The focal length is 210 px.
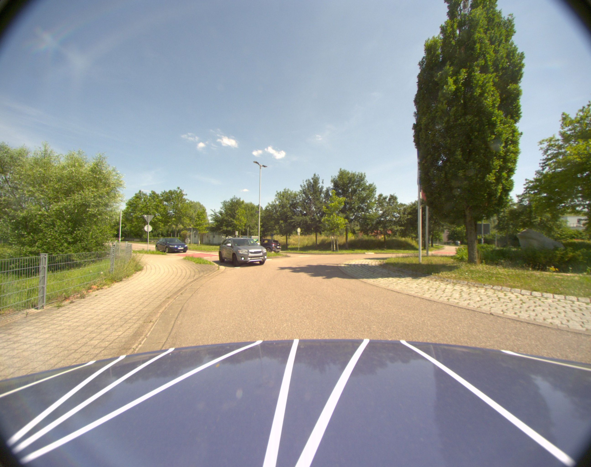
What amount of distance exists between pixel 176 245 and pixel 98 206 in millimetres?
8056

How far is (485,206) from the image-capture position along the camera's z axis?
6.88m

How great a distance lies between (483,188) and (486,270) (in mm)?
3012

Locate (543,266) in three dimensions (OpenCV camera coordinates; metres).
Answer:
(8.30, 1.02, 6.97)

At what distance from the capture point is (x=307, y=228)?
32.9 metres

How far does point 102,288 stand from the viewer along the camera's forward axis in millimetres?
5979

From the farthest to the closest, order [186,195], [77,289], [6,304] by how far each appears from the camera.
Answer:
[186,195] > [77,289] > [6,304]

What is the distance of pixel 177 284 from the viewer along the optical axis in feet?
23.0

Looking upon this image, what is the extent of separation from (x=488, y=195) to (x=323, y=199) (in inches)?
1096

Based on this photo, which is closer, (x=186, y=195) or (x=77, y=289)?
(x=77, y=289)

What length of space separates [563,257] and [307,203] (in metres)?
27.7

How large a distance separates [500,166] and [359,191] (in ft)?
85.8

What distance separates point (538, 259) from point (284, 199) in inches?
1113

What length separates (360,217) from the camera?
34.2 metres

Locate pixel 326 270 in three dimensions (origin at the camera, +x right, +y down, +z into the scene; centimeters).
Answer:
(146, 169, 1029)

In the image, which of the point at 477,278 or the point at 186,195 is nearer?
the point at 477,278

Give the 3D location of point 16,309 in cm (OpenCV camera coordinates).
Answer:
(-580, 152, 429)

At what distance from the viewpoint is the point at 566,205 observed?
793 inches

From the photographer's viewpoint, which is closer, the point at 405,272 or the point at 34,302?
the point at 34,302

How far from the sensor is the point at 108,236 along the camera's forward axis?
12435 mm

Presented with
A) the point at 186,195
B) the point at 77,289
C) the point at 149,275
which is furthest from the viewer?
the point at 186,195

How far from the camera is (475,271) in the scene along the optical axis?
7.35 m

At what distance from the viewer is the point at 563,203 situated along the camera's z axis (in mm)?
19602
